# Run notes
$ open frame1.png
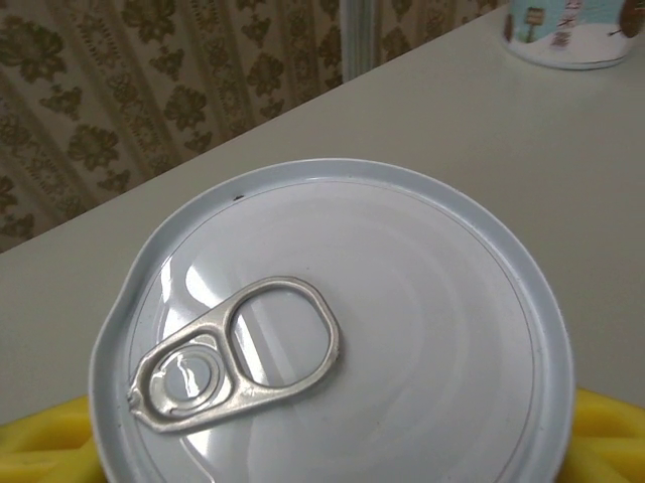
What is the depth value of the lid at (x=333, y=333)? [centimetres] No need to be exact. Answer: 6 centimetres.
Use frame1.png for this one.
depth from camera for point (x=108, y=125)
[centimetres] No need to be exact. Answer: 54 centimetres.
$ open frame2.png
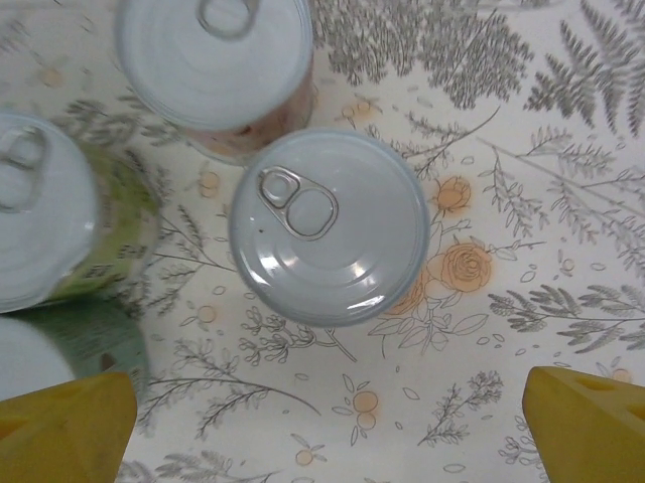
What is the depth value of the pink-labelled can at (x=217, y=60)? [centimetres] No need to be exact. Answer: 15 centimetres.
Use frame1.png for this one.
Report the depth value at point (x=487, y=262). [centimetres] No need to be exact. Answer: 7 centimetres.
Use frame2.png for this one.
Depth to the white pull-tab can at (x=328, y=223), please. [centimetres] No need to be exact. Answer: 15 centimetres.
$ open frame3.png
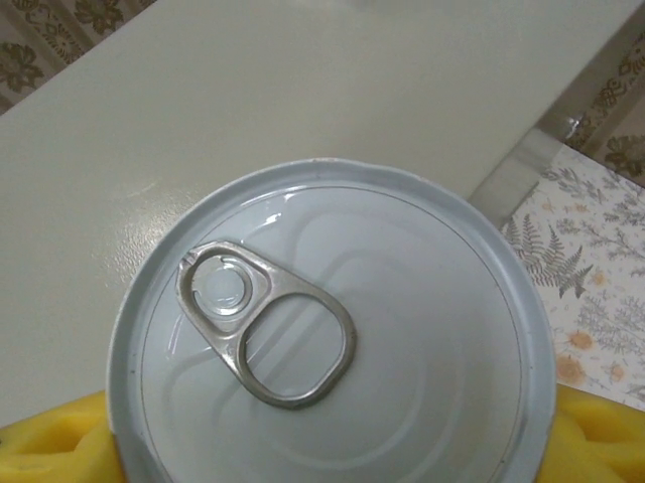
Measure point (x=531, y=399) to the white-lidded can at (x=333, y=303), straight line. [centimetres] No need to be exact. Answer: 4 centimetres.
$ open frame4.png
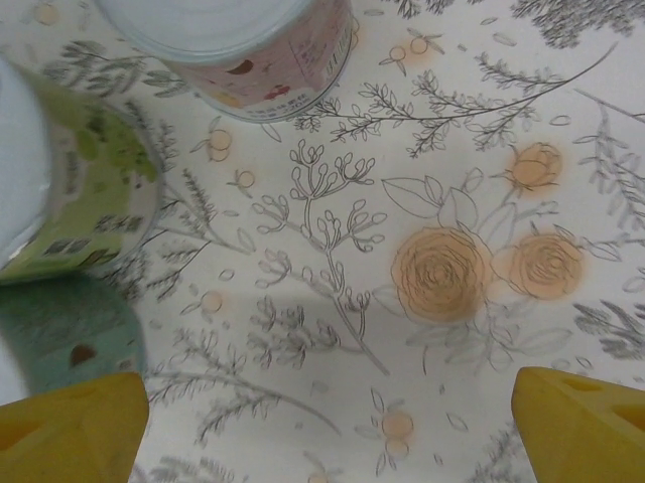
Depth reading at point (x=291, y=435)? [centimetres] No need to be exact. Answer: 17 centimetres.
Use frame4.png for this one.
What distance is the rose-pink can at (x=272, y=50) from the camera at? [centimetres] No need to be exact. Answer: 11 centimetres.
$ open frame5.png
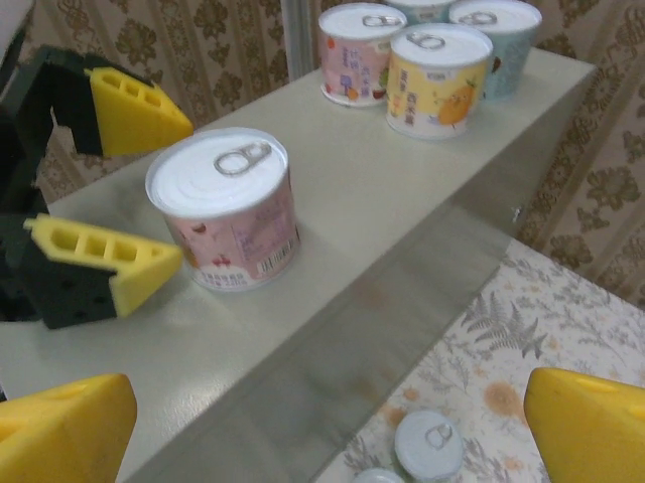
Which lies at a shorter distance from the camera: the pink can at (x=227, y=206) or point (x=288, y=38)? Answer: The pink can at (x=227, y=206).
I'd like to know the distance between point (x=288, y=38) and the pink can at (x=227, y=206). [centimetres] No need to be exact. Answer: 75 centimetres.
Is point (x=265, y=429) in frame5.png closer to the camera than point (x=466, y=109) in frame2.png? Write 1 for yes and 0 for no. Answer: 0
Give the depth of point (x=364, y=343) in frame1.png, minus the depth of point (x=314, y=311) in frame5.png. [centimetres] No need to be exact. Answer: -16 centimetres.
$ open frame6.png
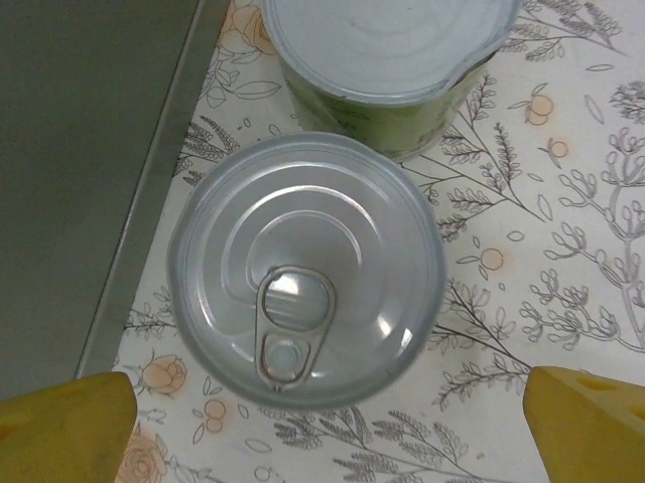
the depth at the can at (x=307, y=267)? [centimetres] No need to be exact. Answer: 11 centimetres.
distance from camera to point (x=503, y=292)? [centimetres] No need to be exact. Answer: 16 centimetres.
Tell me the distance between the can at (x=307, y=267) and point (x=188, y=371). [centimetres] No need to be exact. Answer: 9 centimetres.
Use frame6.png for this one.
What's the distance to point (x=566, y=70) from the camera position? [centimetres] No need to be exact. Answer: 17 centimetres.
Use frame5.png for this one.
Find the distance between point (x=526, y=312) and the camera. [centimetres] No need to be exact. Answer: 60 centimetres.
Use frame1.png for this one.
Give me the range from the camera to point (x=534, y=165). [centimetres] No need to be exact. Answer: 17 centimetres.
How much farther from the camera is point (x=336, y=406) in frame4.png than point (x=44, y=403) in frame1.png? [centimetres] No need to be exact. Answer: 4 centimetres.
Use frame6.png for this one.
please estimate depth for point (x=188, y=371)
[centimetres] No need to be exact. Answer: 17 centimetres.
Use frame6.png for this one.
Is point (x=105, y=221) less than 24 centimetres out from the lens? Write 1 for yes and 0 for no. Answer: 1
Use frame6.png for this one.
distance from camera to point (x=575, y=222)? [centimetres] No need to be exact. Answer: 16 centimetres.
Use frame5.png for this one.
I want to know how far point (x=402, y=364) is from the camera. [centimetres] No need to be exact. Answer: 48 centimetres.
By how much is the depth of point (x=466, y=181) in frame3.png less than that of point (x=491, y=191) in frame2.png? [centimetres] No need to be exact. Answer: 6 centimetres.
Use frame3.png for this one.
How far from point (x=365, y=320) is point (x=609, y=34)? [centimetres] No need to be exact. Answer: 18 centimetres.
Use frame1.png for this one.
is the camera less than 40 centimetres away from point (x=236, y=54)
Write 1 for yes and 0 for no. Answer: 0
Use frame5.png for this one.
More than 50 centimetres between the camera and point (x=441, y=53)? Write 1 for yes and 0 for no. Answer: 0
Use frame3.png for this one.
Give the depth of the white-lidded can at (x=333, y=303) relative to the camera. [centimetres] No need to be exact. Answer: 8 centimetres.
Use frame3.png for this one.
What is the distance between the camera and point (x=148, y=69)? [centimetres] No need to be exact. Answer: 20 centimetres.
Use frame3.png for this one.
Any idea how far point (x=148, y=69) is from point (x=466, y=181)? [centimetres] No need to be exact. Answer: 17 centimetres.
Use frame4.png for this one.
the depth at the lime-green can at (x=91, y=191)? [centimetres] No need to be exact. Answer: 13 centimetres.
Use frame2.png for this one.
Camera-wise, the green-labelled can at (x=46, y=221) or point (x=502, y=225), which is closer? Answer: The green-labelled can at (x=46, y=221).
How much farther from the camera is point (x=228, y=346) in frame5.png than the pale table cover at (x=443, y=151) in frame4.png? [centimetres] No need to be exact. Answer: 5 centimetres.
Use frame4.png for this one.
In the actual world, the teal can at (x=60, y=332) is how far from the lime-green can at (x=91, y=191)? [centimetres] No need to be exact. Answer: 5 centimetres.
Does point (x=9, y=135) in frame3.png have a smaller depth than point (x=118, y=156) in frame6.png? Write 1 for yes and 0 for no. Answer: 0
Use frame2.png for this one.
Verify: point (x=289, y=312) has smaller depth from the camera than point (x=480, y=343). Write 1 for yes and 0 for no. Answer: 1
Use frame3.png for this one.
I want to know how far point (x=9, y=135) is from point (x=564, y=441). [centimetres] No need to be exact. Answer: 25 centimetres.
